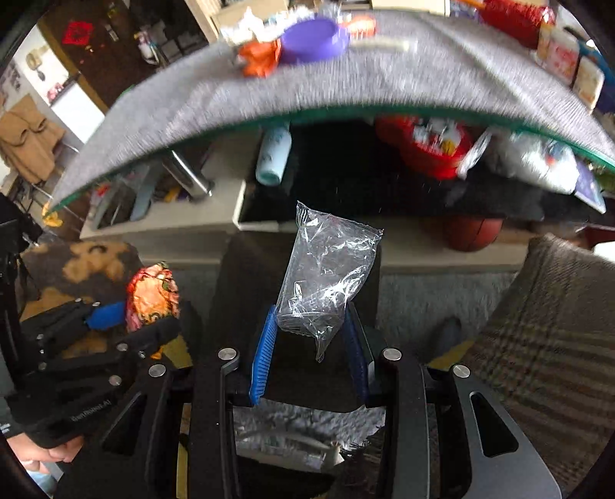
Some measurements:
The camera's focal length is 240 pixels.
Question: For this image, determine the depth of the surface at column 260, row 194.
Answer: 33.6 cm.

Question: Where along the depth axis is the surface at column 136, row 175, counting from the camera?
Answer: 43.2 cm.

Question: From this vantage point, how far off is the surface at column 331, row 437?
Answer: 35.2 cm.

Question: Next, the distance between the surface at column 331, row 437 and the surface at column 260, row 194.
Answer: 45.5 cm.

Question: Tell me how far into the scene the surface at column 166, row 372 sits, measured from the camera.
Answer: 6.1 cm.

Question: What's the distance to the surface at column 373, row 214 from the camera position?
Answer: 28.7 cm.

Question: What's the distance to the surface at column 132, row 370 from the camera position?
Answer: 9.0 cm.

Question: What depth would a depth sensor at the camera report for the surface at column 292, row 54?
Answer: 15.7 cm.

